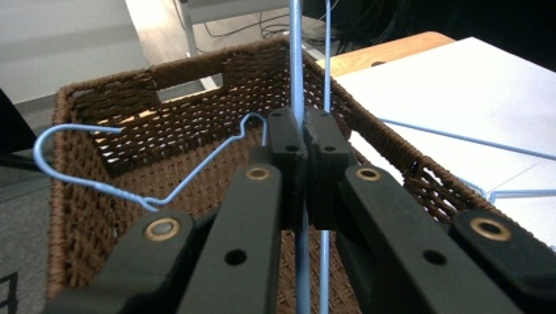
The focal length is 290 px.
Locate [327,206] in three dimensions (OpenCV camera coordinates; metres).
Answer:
(0.015, 0.015, 0.089)

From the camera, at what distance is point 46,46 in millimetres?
1289

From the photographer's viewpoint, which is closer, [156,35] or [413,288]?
[413,288]

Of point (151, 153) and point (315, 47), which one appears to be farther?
point (315, 47)

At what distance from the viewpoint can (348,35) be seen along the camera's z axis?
197.3cm

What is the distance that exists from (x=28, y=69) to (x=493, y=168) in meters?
1.760

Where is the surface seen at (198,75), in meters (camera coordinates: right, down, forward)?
(-0.093, -0.096, 0.332)

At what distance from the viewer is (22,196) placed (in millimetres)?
1098

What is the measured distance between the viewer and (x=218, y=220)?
2.47 inches

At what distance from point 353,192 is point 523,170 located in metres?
0.424

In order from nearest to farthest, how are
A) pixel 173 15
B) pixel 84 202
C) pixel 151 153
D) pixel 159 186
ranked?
pixel 84 202
pixel 159 186
pixel 151 153
pixel 173 15

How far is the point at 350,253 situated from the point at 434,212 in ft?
0.607

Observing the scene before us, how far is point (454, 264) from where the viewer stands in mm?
51

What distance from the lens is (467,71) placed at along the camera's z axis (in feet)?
1.782

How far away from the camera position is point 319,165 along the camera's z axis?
86 mm

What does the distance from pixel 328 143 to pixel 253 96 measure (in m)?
0.321

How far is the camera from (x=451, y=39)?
0.686 m
